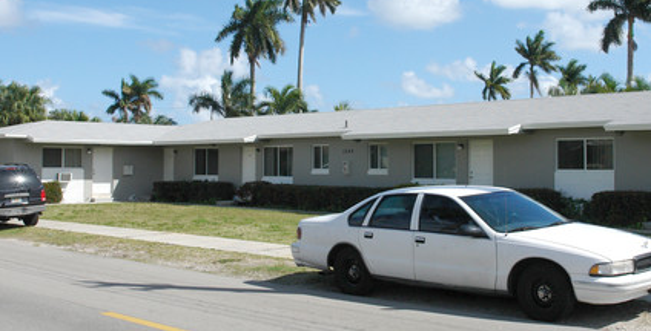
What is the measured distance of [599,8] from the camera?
4155cm

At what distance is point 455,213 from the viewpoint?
8751 mm

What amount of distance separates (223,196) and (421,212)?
21589 millimetres

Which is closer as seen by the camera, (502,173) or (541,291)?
(541,291)

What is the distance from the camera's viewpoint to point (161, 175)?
3467 centimetres

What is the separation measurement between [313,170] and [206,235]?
976 cm

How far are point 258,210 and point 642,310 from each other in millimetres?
18622

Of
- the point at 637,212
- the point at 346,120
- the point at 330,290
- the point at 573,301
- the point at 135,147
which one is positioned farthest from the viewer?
the point at 135,147

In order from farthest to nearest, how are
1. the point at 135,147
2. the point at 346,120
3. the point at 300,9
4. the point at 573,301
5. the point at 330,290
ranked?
the point at 300,9
the point at 135,147
the point at 346,120
the point at 330,290
the point at 573,301

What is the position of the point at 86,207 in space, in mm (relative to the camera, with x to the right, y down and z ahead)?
(-9198, 1629, 28367)

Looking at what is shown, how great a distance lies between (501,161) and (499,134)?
1.14 metres

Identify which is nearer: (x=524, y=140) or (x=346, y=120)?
(x=524, y=140)

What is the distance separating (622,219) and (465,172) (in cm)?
587

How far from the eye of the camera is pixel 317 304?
9.23m

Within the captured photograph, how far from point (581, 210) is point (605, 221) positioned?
4.86 feet

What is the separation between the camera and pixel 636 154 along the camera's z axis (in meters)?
17.9

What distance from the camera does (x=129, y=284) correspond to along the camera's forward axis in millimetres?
11062

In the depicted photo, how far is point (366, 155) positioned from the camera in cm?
2509

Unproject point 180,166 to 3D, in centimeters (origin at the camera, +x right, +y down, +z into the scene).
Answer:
(-673, 3, 3379)

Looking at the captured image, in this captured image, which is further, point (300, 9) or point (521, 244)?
point (300, 9)

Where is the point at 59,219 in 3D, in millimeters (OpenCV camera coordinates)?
(-8311, 1704, 23050)

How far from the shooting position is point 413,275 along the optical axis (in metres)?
8.99

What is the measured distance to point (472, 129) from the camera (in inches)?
817
